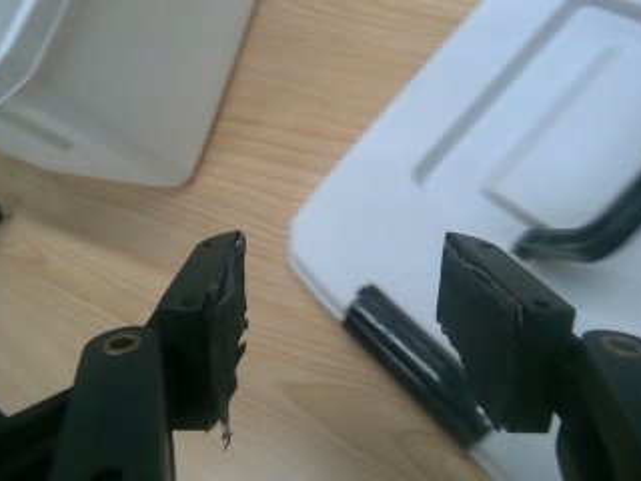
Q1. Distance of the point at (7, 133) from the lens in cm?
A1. 22.4 centimeters.

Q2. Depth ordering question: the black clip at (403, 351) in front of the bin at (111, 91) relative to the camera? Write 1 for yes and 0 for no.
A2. 1

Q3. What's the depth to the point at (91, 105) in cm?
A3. 19.6 centimeters.

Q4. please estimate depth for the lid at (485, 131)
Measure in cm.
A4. 18.8 centimeters.

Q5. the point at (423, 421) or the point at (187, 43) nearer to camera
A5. The point at (423, 421).

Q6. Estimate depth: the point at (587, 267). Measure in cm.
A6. 15.8 centimeters.

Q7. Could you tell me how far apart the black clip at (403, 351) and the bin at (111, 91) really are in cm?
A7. 17.7 centimeters.

